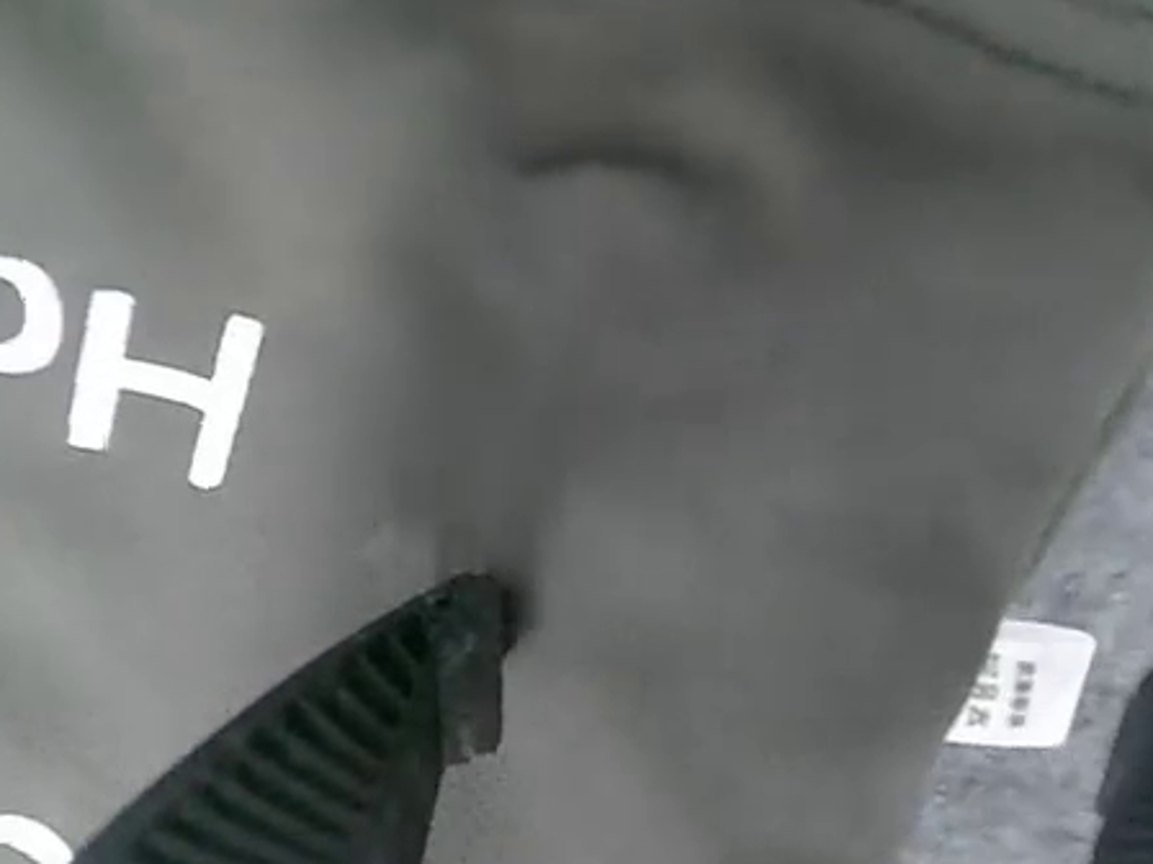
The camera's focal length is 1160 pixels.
The true width of the white label at (1015, 685) is 0.013m.
